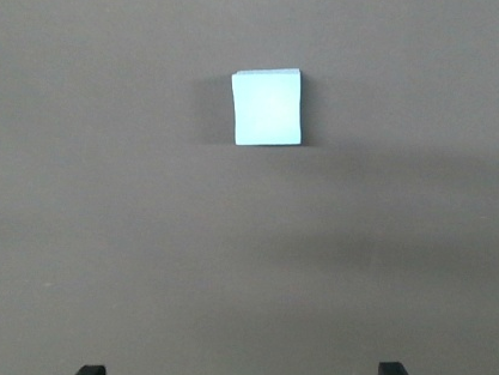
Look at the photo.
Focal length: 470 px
1. Does the blue block stretch wider than 100 mm?
no
